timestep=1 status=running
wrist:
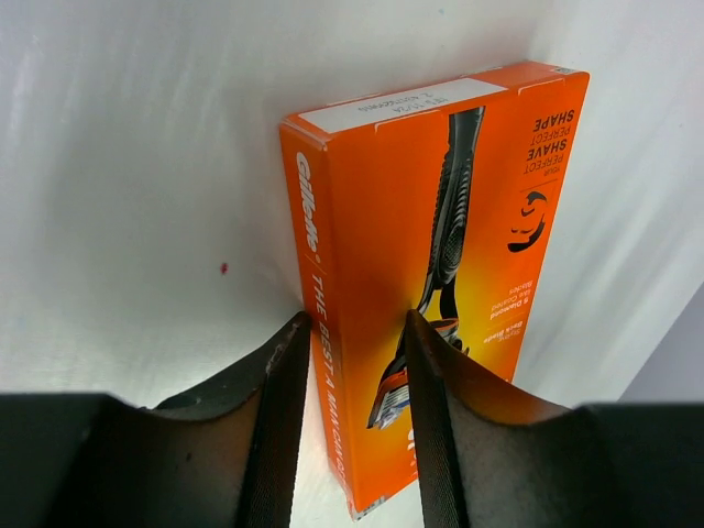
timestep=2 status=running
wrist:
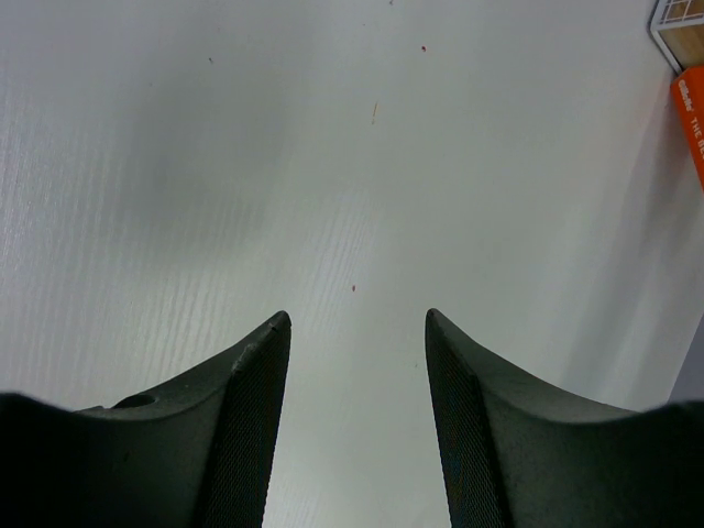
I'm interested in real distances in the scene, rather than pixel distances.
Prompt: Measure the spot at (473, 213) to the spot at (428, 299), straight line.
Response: 6.4cm.

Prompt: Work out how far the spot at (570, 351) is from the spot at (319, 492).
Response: 26.5cm.

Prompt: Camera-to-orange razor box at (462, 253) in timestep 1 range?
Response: 14.6cm.

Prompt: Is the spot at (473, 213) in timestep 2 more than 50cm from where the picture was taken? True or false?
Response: False.

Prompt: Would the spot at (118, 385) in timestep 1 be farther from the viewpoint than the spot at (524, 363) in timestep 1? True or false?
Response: False.

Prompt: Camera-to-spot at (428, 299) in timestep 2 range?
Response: 28.5cm.

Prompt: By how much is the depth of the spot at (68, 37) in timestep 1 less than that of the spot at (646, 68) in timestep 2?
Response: 26.9cm.

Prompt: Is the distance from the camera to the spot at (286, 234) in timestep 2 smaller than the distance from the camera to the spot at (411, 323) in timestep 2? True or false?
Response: True.

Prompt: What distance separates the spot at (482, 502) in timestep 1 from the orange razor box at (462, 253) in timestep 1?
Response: 9.4cm.

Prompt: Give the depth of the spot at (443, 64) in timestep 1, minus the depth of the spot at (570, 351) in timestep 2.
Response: -26.9cm.

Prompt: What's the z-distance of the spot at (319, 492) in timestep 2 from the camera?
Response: 27.8cm.

